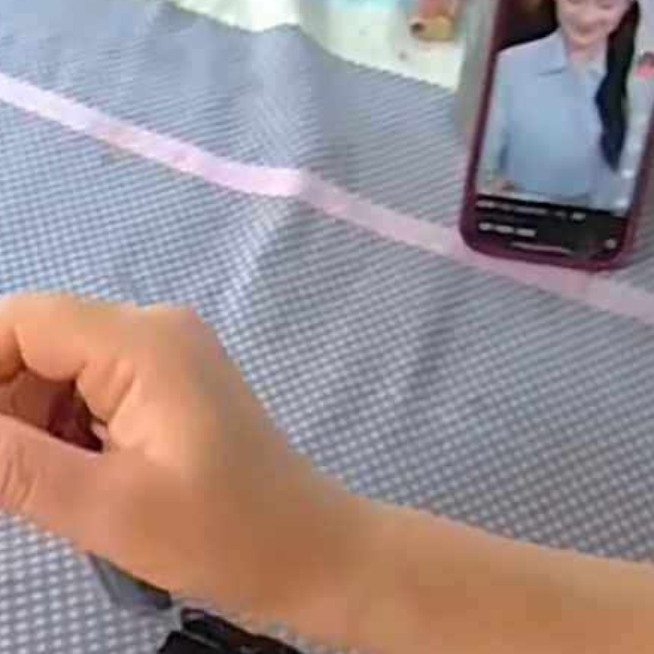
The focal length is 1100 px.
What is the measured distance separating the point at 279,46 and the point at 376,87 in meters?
0.056

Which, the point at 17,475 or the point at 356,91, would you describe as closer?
the point at 17,475

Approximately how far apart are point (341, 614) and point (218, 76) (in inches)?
14.33

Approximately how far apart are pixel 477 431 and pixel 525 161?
0.129 meters

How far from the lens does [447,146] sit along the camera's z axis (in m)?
0.542

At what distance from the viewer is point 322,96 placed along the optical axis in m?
0.564

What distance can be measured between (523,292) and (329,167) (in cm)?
11.1

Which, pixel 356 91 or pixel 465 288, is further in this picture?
pixel 356 91

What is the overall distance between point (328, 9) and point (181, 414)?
0.430 m

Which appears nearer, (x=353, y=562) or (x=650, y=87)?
(x=353, y=562)

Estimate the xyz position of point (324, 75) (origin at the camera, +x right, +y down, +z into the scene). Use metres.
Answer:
(-0.002, -0.127, 0.577)

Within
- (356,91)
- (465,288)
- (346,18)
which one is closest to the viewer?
(465,288)

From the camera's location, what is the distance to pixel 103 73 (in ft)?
1.875

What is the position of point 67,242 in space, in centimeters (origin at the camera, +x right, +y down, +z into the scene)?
(-11.3, -3.6, 48.5)

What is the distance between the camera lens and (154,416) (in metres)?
0.257

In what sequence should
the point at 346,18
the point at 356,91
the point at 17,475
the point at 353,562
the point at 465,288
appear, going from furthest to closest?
the point at 346,18, the point at 356,91, the point at 465,288, the point at 353,562, the point at 17,475

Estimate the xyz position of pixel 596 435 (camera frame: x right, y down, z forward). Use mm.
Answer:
(106, 43, 432)

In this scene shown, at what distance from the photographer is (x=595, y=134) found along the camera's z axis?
0.477 metres

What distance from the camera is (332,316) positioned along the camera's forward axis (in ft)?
1.506

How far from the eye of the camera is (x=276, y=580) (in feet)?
0.871

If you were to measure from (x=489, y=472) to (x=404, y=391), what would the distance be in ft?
0.156

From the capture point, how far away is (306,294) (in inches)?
18.36

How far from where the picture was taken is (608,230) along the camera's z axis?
489 mm
